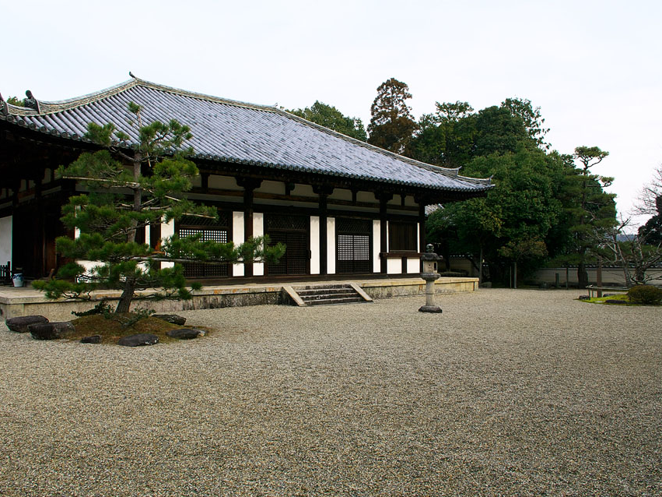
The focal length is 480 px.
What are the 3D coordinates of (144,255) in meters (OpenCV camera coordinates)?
(-2.60, 0.09, 6.75)

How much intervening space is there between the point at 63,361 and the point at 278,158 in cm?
825

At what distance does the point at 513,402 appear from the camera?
3906 mm

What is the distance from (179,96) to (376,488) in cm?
1617

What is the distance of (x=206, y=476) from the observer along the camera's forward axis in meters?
2.64

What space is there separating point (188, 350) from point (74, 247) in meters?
2.07

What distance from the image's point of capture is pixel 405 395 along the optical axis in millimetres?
4118

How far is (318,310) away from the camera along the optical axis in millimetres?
10793

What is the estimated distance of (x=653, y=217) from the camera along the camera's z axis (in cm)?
2673

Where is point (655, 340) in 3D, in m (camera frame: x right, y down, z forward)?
(4.68, 1.33, 6.89)

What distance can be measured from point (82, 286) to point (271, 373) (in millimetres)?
3434

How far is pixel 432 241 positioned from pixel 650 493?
77.8ft

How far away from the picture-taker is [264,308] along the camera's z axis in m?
11.0

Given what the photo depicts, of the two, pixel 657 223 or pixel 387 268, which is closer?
pixel 387 268

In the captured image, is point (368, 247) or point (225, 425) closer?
point (225, 425)

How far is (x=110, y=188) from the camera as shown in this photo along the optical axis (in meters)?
10.3

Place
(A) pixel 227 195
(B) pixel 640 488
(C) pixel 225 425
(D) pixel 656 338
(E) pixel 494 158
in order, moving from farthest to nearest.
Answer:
(E) pixel 494 158 → (A) pixel 227 195 → (D) pixel 656 338 → (C) pixel 225 425 → (B) pixel 640 488

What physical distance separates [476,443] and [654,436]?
1232mm

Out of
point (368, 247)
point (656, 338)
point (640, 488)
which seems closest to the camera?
point (640, 488)

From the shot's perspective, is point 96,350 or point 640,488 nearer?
point 640,488

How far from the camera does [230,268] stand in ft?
40.8

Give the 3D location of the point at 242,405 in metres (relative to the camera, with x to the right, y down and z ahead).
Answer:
(-0.70, 1.25, 3.84)

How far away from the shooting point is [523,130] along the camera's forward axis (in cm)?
3368
